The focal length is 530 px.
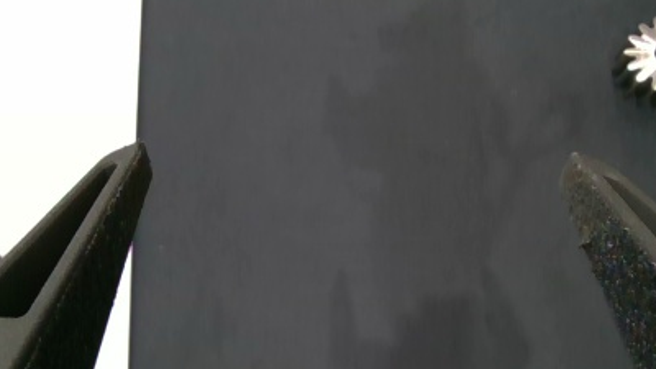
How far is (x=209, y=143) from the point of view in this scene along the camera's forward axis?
0.44 meters

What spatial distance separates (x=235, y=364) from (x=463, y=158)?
0.757 ft

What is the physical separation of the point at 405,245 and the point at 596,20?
0.692 feet

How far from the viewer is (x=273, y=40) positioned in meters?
0.44

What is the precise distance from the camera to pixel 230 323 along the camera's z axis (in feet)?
1.34

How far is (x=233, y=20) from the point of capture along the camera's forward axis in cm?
45.0

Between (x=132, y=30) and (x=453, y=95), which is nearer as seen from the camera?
(x=453, y=95)

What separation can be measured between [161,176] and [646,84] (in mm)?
364

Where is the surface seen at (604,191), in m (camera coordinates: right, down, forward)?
(0.057, 0.001, 0.111)

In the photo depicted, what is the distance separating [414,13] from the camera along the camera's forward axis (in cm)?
41.6

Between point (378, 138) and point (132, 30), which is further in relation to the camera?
point (132, 30)

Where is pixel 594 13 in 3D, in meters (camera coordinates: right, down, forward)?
(0.191, -0.123, 0.385)

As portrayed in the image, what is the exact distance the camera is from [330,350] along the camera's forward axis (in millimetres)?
390

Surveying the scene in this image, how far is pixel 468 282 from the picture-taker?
0.38 metres

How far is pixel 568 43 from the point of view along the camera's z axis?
38.7cm

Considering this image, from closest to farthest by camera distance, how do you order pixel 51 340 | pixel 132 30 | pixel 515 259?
pixel 51 340 → pixel 515 259 → pixel 132 30

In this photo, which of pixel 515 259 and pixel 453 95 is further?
pixel 453 95

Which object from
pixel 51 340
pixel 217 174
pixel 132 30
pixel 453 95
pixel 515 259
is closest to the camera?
pixel 51 340

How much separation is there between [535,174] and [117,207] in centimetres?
33.3

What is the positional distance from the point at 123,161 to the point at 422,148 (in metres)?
0.31

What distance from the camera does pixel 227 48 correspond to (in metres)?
0.45

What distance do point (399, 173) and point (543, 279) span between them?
0.12m

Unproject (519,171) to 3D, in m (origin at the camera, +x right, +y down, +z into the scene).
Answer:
(0.135, -0.009, 0.380)
